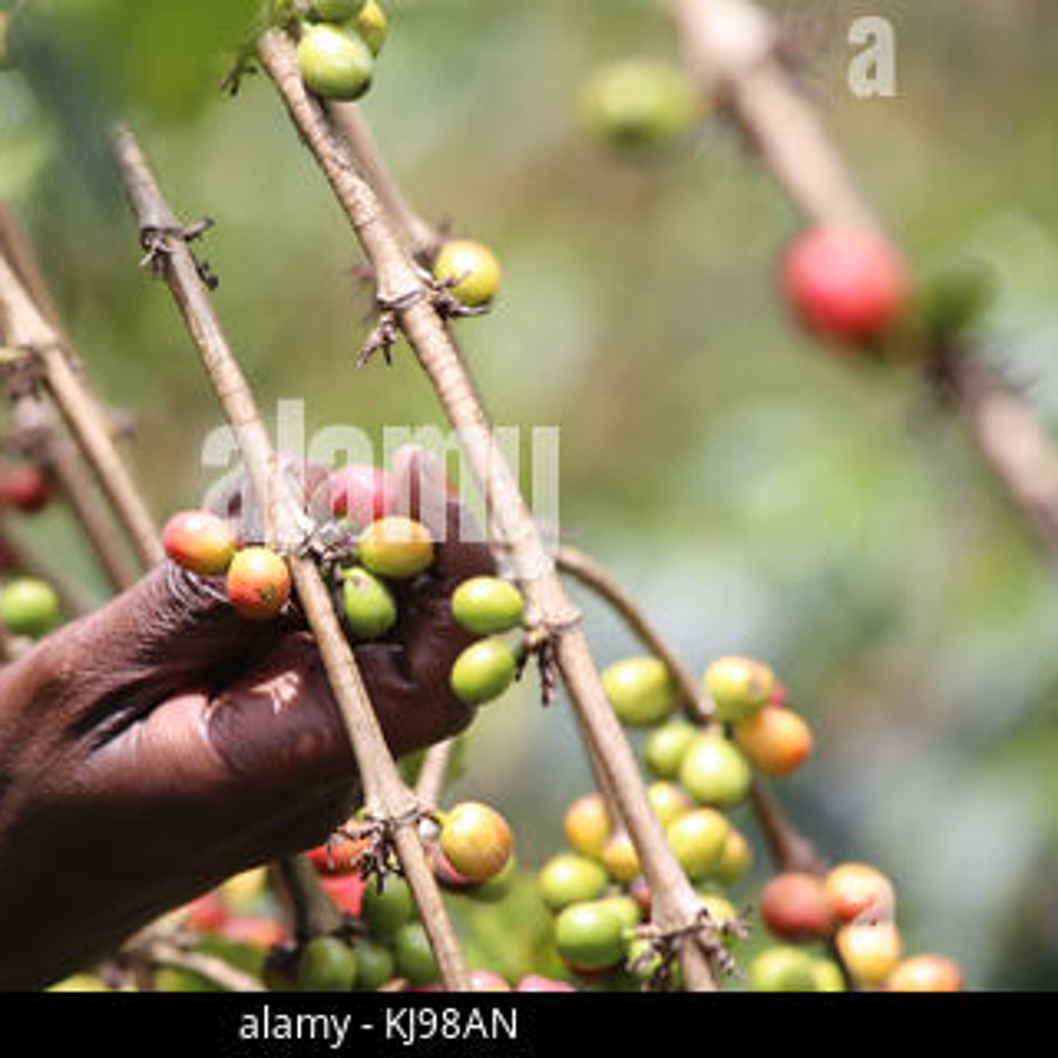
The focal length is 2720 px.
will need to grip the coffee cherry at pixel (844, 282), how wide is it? about 0.5 inches
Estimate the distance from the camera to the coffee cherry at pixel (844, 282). about 12.4 inches
